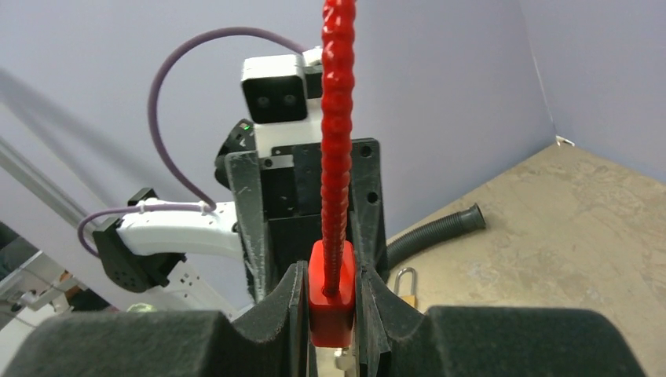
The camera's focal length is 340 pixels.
Depth of the surface at x=589, y=217 from the viewer (cm)?
It's 60.2 cm away.
depth from camera for the surface at x=387, y=195
(in cm)
Maybe 85.2 cm.
Work out whether the surface at x=106, y=191 or the surface at x=57, y=17 is the more distant one.
The surface at x=106, y=191.
